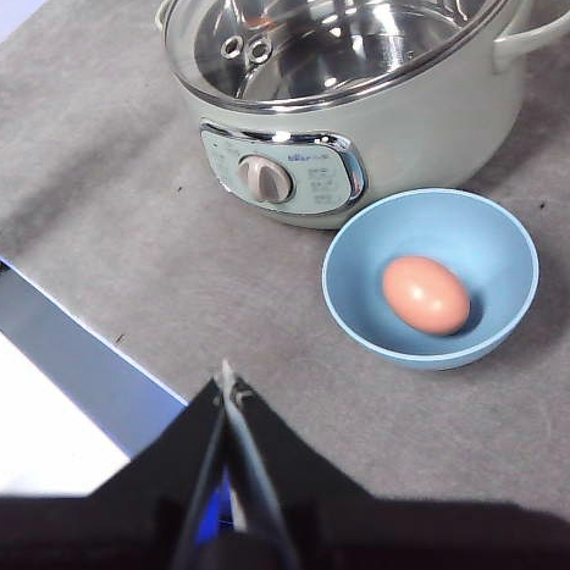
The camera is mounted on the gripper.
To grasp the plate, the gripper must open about 11.9 centimetres.
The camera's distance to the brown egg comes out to 33.4 centimetres.
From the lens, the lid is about 46.3 centimetres away.
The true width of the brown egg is 4.1 centimetres.
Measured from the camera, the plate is 34.3 centimetres away.
